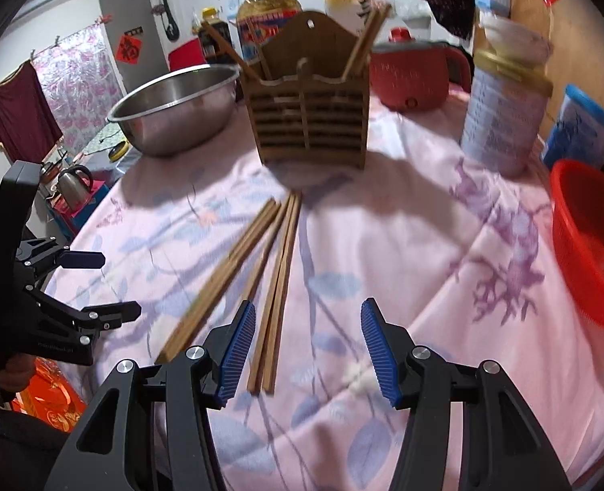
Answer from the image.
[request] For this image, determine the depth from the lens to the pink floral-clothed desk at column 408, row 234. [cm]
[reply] 22.6 centimetres.
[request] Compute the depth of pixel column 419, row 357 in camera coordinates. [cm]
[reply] 7.2 centimetres.
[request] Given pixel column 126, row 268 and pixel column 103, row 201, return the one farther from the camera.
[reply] Pixel column 103, row 201.
